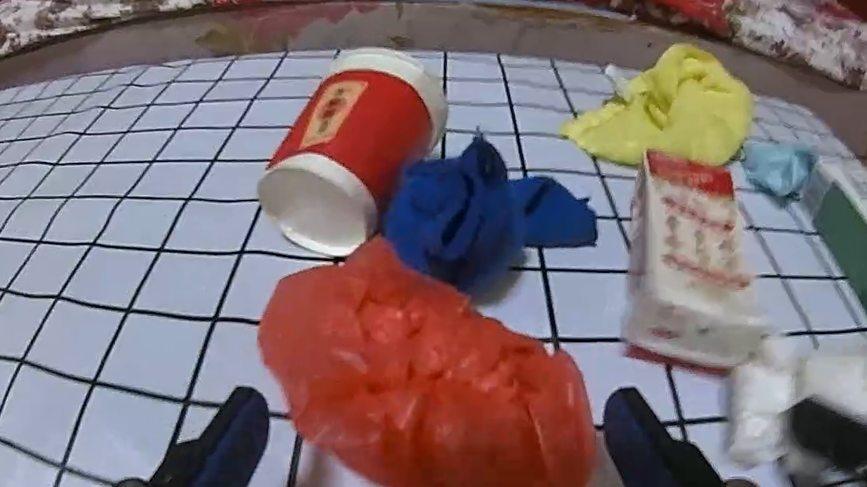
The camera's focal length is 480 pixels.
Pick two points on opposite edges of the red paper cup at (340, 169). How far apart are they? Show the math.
Actual span: about 10.0 cm
Opposite edges: (293, 241), (414, 60)
Span in pixels = sqrt((414 - 293)^2 + (241 - 60)^2) = 218 px
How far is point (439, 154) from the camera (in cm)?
27.2
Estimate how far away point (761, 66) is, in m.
0.419
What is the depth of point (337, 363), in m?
0.119
